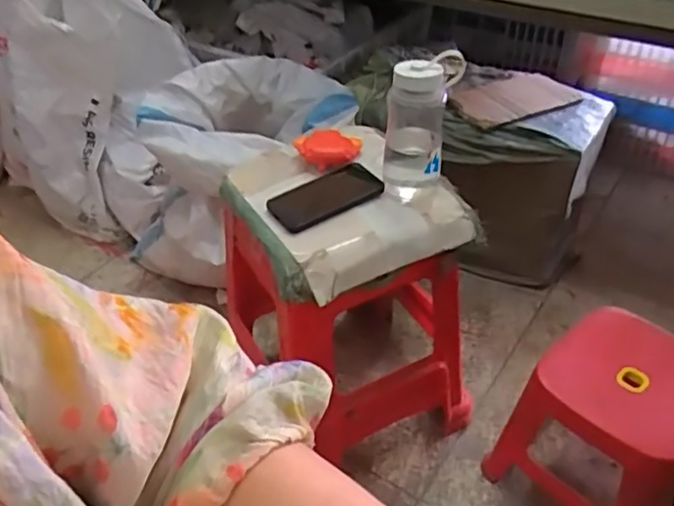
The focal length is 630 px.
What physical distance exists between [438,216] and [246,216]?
0.292 meters

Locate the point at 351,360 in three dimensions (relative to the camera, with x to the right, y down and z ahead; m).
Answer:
(0.032, 0.241, 1.392)

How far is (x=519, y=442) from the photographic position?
1.050m

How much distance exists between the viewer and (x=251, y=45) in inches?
70.07

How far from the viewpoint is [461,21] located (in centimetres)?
202.2

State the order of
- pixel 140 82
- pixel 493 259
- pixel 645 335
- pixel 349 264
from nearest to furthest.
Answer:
pixel 349 264 < pixel 645 335 < pixel 493 259 < pixel 140 82

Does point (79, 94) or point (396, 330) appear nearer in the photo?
point (396, 330)

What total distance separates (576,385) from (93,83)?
1348 mm

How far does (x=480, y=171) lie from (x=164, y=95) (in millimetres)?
729

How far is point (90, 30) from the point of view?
157.2cm

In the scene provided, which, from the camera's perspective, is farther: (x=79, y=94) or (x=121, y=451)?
(x=79, y=94)

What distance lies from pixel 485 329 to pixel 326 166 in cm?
66.7

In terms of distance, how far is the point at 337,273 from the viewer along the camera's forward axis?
887 millimetres

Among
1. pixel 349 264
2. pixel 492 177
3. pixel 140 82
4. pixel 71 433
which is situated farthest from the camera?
pixel 140 82

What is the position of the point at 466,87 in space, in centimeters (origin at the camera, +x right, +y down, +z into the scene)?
(31.6, -40.5, 156.9)

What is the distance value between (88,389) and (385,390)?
930 millimetres

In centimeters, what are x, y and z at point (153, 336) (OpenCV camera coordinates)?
(-9.4, 4.3, 31.8)

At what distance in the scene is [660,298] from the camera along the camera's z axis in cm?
168.2

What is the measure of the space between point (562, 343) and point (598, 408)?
12.0cm

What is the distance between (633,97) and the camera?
181.0cm

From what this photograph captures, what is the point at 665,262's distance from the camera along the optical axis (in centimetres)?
167.2

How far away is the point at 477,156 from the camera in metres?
1.403

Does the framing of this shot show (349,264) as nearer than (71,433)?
No
